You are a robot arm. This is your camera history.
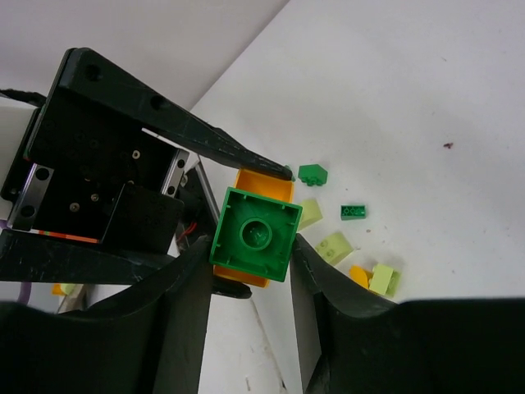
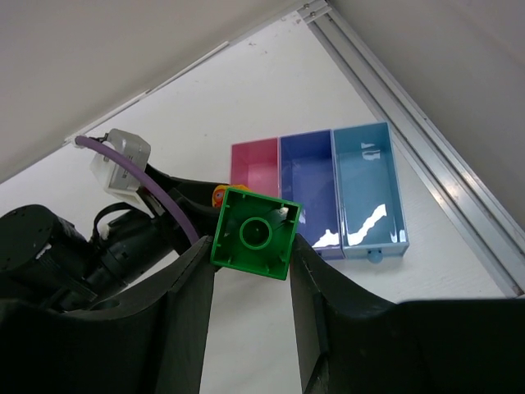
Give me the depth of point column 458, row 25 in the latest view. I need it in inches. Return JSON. {"estimate_in": 14.4}
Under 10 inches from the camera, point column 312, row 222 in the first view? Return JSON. {"estimate": false}
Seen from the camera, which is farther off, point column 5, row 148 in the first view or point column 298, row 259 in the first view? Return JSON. {"estimate": "point column 5, row 148 in the first view"}
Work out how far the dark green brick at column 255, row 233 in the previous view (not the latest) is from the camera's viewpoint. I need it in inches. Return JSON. {"estimate_in": 5.5}
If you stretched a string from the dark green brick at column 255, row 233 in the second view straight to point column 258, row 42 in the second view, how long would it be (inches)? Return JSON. {"estimate_in": 23.5}
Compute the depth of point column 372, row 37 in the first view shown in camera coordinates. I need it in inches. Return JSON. {"estimate_in": 20.3}
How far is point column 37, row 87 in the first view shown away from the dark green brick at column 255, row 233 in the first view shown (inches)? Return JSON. {"estimate_in": 28.7}
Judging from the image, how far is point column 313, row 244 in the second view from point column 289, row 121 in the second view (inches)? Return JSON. {"estimate_in": 8.5}
